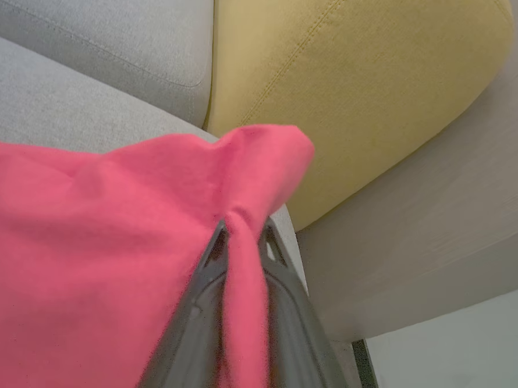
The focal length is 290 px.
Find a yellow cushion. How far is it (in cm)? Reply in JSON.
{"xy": [361, 52], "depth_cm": 34.2}
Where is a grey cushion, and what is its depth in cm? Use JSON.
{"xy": [117, 22], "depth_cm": 42.1}
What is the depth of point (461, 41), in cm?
34.9
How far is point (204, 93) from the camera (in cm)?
48.9
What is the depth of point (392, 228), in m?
0.49
